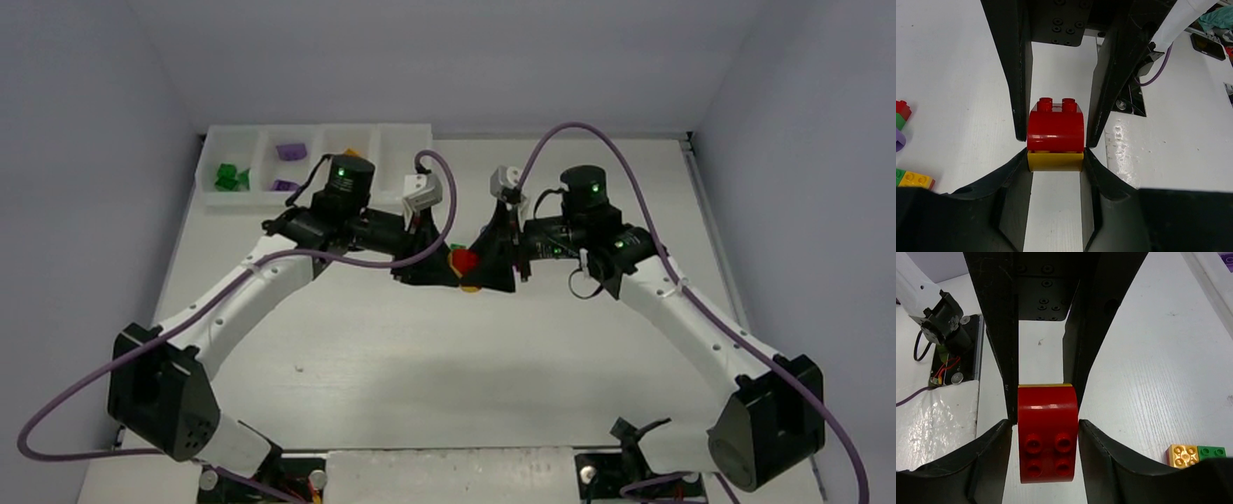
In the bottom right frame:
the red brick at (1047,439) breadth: 31 millimeters.
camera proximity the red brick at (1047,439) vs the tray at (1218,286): The red brick.
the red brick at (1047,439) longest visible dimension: 56 millimeters.
